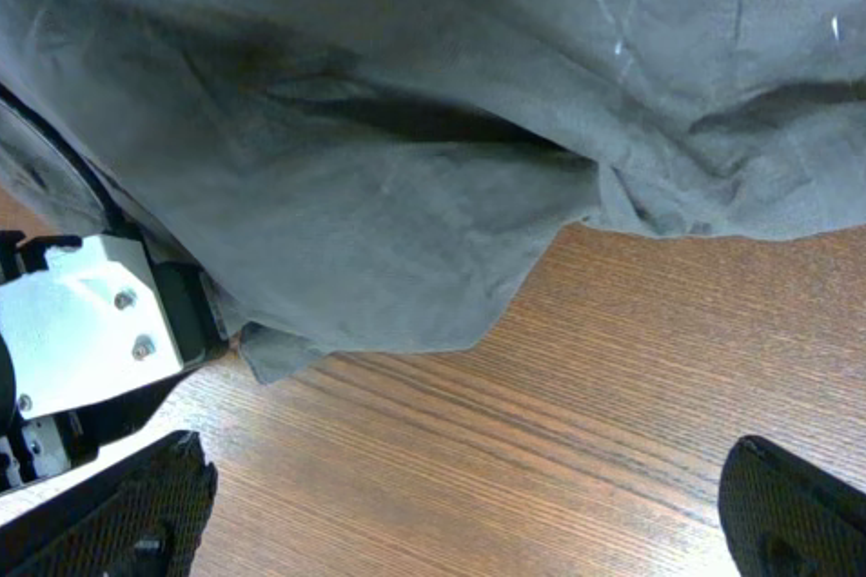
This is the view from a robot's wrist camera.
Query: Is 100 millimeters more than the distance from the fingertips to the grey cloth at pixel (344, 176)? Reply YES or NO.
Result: NO
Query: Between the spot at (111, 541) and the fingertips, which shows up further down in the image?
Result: the spot at (111, 541)
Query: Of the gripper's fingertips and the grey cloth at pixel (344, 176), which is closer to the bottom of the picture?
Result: the gripper's fingertips
